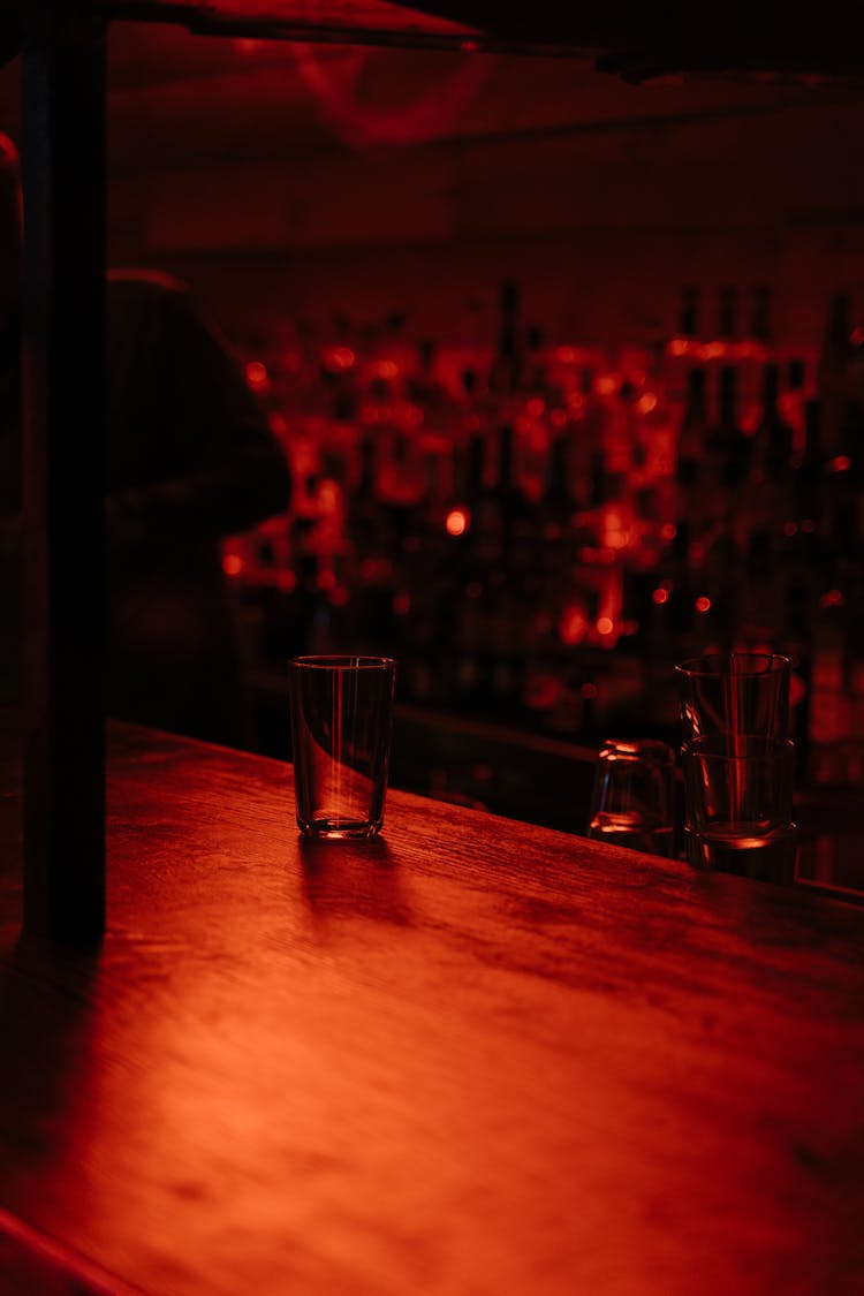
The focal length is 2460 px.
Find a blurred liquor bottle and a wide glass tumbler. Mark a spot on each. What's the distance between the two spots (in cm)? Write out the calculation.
Blurred liquor bottle: at (692, 455), depth ≈ 369.3 cm
Wide glass tumbler: at (341, 743), depth ≈ 160.3 cm
Offset in the image plane ≈ 57.2 cm
Depth offset = 369.3 − 160.3 = 209.0 cm
Straight-line distance = √(offset in the image plane² + depth offset²) = √(57.2² + 209.0²) = 216.7 cm
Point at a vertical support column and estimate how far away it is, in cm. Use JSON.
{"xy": [61, 474], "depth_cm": 133.1}
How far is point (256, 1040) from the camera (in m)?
1.27
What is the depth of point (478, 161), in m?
3.82
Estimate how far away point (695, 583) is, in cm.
355.2
